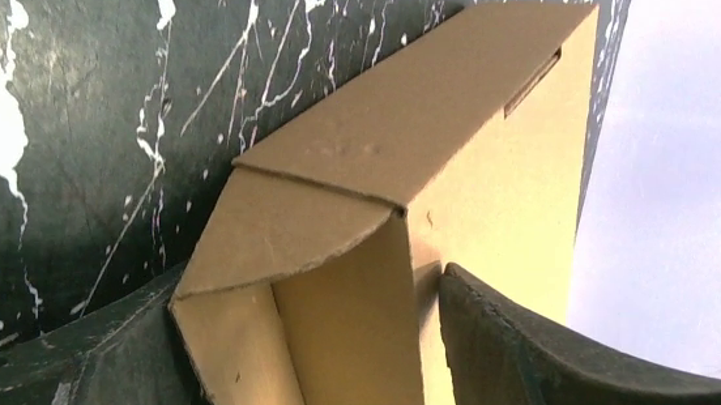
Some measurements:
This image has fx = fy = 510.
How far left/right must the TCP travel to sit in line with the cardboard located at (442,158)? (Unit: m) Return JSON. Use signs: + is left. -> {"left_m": -0.03}
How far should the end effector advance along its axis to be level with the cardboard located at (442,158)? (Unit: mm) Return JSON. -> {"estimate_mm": 16}
